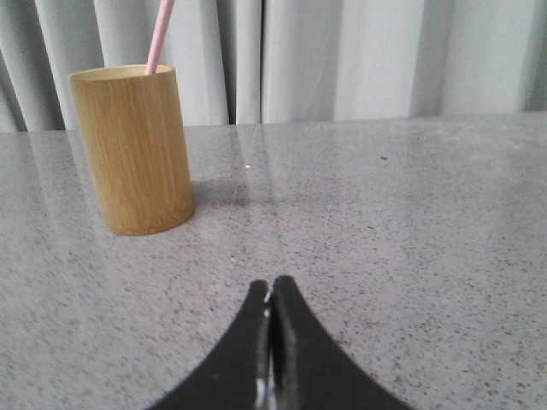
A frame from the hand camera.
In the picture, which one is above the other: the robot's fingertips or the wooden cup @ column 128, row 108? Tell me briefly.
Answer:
The wooden cup @ column 128, row 108 appears above the robot's fingertips in the picture.
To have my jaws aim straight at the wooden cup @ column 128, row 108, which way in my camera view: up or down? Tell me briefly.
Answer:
Direction: up.
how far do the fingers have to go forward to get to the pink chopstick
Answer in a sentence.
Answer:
The pink chopstick is 222 mm ahead.
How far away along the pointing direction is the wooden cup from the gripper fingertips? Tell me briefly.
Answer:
212 mm from the fingertips.
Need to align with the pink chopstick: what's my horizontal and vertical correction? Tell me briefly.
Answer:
Roughly 84 mm to the left and 67 mm up.
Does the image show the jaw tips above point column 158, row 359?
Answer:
Yes.
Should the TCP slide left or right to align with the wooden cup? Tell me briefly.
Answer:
Left, no doubt.
